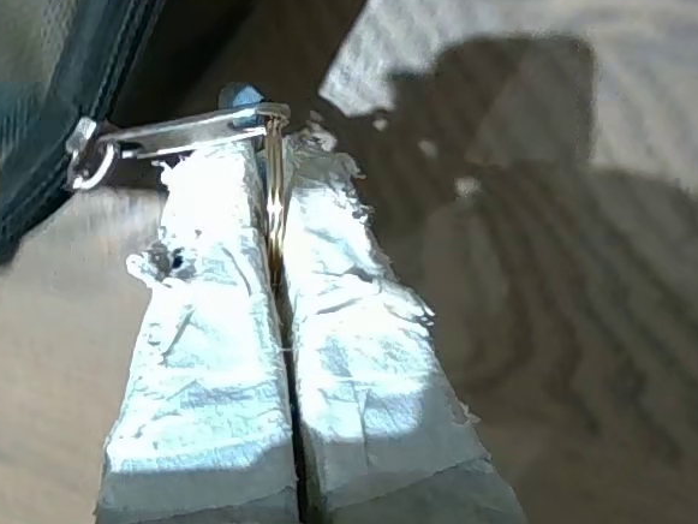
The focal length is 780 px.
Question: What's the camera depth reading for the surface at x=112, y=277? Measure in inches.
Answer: 11.7 in

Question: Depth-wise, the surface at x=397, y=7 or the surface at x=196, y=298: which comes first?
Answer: the surface at x=196, y=298

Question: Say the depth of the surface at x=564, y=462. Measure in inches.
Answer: 12.6 in

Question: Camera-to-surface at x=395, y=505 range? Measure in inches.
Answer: 3.0 in

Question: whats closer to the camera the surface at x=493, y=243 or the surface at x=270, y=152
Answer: the surface at x=270, y=152

